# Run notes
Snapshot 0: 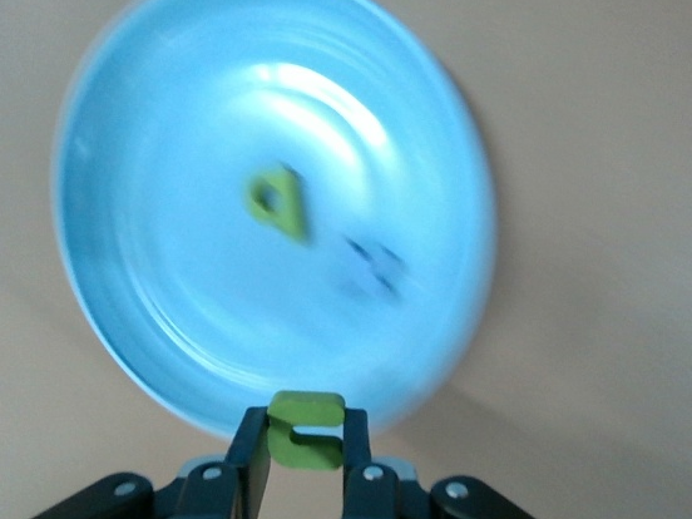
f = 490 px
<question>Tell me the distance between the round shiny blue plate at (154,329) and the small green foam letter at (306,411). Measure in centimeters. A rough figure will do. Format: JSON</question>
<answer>{"answer_cm": 12}</answer>
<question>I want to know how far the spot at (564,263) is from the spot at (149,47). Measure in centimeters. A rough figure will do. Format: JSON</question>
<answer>{"answer_cm": 19}</answer>
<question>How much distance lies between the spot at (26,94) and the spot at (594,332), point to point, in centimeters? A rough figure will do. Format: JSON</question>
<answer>{"answer_cm": 30}</answer>
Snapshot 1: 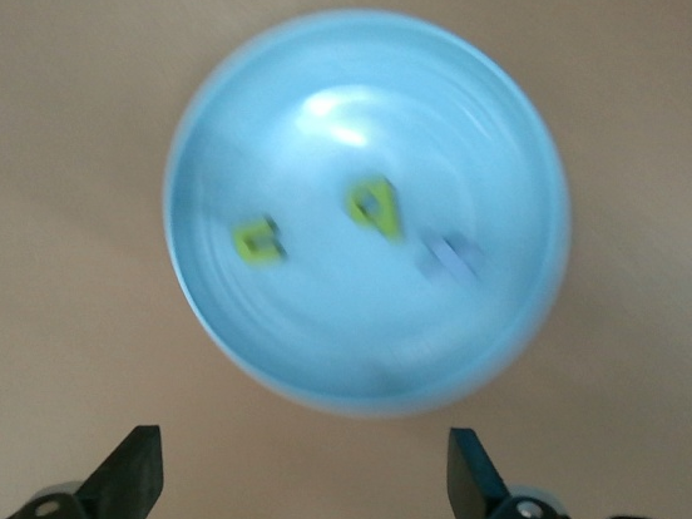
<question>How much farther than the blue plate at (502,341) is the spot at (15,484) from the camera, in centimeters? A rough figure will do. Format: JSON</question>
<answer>{"answer_cm": 10}</answer>
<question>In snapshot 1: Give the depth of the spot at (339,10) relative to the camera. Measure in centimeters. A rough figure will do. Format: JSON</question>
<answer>{"answer_cm": 24}</answer>
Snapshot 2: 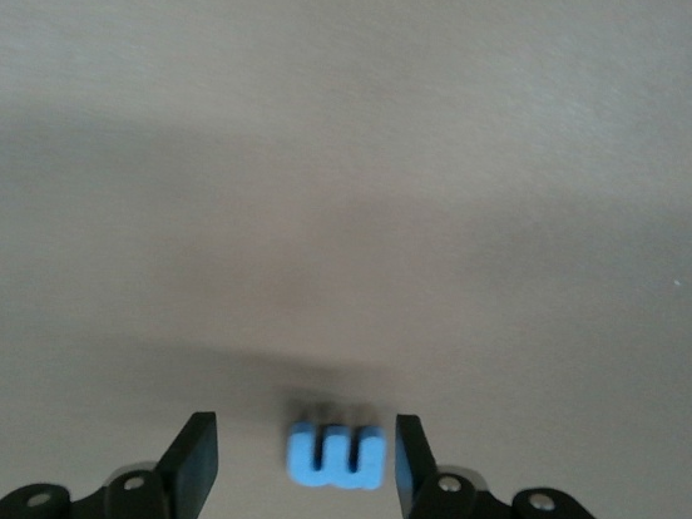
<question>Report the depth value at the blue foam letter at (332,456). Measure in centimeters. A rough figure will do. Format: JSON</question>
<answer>{"answer_cm": 18}</answer>
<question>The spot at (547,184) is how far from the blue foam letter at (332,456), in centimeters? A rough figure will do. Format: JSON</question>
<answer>{"answer_cm": 13}</answer>
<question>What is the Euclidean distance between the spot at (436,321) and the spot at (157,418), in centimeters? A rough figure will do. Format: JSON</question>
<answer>{"answer_cm": 11}</answer>
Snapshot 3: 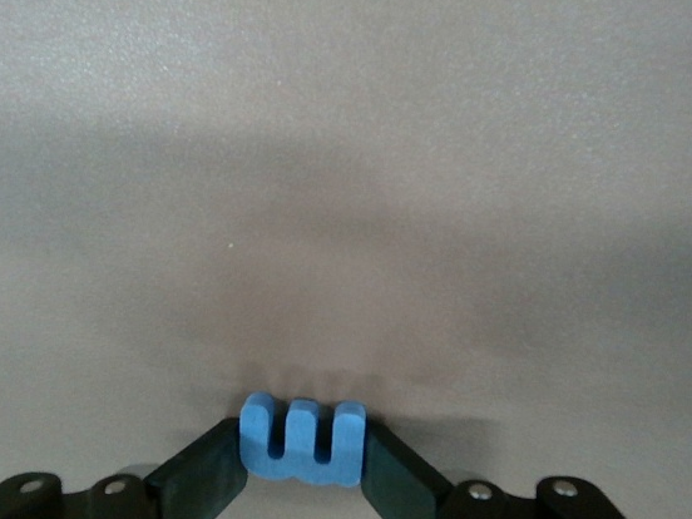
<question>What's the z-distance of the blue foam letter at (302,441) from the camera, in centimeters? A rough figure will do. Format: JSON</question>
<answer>{"answer_cm": 13}</answer>
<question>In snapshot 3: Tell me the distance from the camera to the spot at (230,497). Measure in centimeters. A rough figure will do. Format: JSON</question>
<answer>{"answer_cm": 14}</answer>
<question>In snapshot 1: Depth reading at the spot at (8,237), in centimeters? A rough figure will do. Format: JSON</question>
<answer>{"answer_cm": 30}</answer>
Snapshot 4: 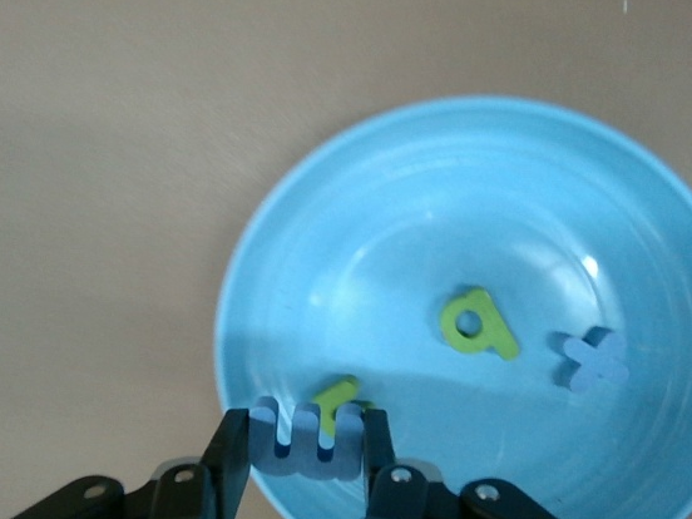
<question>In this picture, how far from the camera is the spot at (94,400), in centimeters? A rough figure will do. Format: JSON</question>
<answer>{"answer_cm": 23}</answer>
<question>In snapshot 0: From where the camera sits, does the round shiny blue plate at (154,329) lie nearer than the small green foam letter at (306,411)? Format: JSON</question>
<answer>{"answer": false}</answer>
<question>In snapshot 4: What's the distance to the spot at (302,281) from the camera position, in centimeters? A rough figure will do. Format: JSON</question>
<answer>{"answer_cm": 20}</answer>
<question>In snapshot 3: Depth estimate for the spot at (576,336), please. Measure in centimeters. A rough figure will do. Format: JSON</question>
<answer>{"answer_cm": 13}</answer>
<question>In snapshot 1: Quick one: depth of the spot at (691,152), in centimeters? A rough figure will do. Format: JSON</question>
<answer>{"answer_cm": 24}</answer>
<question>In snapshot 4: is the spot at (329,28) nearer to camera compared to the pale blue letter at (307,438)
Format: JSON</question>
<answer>{"answer": false}</answer>
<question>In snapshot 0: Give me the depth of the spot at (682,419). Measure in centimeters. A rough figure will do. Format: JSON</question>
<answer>{"answer_cm": 19}</answer>
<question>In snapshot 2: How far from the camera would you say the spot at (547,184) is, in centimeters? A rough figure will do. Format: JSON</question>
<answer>{"answer_cm": 17}</answer>
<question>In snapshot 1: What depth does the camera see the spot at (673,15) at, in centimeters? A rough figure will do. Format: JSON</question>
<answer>{"answer_cm": 22}</answer>
